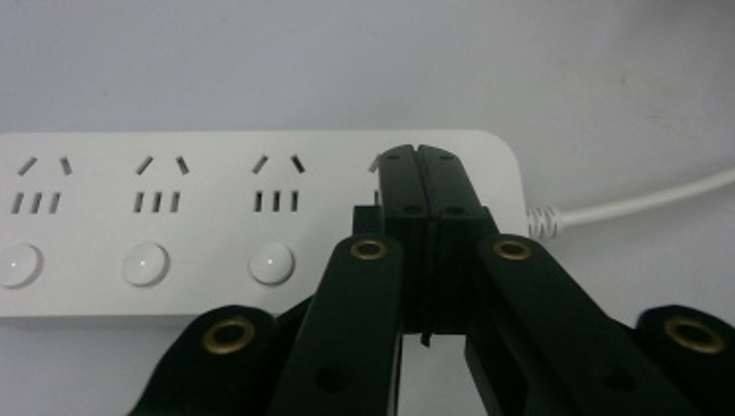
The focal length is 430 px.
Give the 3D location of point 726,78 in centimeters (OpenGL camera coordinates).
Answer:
(17.9, 6.5, -20.4)

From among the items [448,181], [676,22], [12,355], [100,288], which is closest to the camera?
[448,181]

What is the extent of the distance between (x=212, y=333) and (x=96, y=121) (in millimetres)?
182

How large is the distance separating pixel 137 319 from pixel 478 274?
0.413ft

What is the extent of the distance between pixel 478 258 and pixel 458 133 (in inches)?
3.67

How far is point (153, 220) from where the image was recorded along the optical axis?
15.2 centimetres

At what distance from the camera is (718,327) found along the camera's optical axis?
60mm

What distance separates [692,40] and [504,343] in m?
0.230

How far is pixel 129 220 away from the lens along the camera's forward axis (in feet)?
0.500

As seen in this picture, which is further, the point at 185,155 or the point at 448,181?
the point at 185,155

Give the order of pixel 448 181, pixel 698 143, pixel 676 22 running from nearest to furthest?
1. pixel 448 181
2. pixel 698 143
3. pixel 676 22

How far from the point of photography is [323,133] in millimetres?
163

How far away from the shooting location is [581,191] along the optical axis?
0.186 m

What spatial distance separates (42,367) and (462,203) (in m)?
0.172

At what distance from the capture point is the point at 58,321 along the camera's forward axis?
15.3 centimetres

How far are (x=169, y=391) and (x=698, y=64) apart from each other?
26.3 centimetres

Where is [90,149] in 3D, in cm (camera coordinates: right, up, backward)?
(-10.2, 2.2, -16.2)

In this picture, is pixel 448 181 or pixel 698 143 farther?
pixel 698 143

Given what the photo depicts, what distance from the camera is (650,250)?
0.577 feet

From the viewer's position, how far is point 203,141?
0.163m

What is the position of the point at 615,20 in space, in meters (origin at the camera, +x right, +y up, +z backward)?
(0.130, 0.098, -0.217)

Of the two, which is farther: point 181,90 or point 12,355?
point 181,90

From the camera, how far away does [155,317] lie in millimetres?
148
